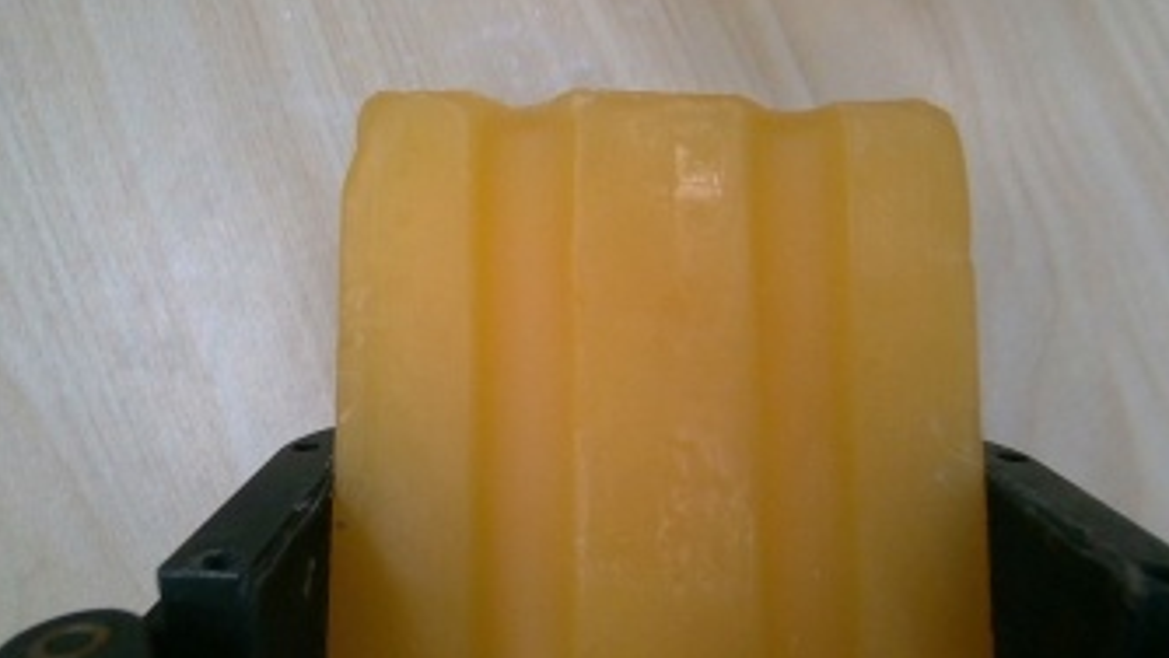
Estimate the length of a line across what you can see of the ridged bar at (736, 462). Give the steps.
True size ≈ 6.6 cm
Edges: (337, 462), (981, 462)
Apparent size = 981 - 337 = 644 px
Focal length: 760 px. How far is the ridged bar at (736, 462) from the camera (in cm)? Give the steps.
Distance = focal length * true size / apparent size = 760 * 6.6 / 644 = 7.8 cm
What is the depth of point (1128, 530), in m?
0.07
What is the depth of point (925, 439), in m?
0.08
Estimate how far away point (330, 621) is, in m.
0.08
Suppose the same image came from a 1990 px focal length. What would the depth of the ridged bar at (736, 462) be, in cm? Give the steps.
Distance = focal length * true size / apparent size = 1990 * 6.6 / 644 = 20.4 cm
